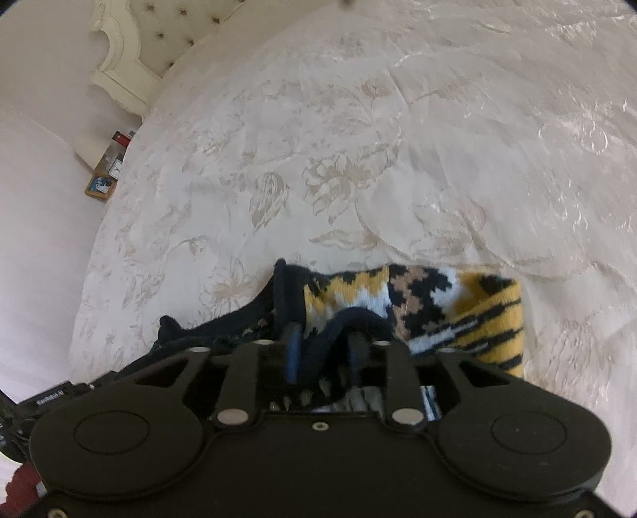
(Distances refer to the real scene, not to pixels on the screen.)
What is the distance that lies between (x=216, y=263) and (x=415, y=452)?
0.872 ft

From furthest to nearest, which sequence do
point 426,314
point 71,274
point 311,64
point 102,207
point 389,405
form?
point 102,207 > point 71,274 > point 311,64 > point 426,314 > point 389,405

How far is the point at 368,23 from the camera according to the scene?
30.0 centimetres

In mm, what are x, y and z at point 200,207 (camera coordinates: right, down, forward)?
(-154, -77, 347)

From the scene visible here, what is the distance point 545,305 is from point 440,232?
72mm

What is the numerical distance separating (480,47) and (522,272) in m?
0.211

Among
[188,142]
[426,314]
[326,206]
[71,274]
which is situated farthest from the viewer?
[71,274]

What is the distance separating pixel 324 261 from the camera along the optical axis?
0.200 meters

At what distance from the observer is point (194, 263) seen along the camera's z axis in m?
0.306

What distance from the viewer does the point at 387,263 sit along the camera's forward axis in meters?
0.169

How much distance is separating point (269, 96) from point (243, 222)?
0.219 meters

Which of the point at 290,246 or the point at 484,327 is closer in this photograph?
the point at 484,327

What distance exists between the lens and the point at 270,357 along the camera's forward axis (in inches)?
3.61

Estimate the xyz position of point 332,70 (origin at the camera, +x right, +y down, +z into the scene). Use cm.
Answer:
(1.3, -23.7, 29.5)

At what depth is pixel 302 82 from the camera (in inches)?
12.73

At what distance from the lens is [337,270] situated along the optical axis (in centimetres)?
19.0

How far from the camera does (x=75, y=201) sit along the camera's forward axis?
1236 mm

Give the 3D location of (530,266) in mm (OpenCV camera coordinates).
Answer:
(105, -1, 120)

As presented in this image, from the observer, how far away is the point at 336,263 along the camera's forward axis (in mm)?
193

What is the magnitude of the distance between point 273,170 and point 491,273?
0.222 metres

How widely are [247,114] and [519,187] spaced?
0.373 m

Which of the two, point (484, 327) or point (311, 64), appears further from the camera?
point (311, 64)

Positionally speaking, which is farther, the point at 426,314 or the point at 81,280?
the point at 81,280
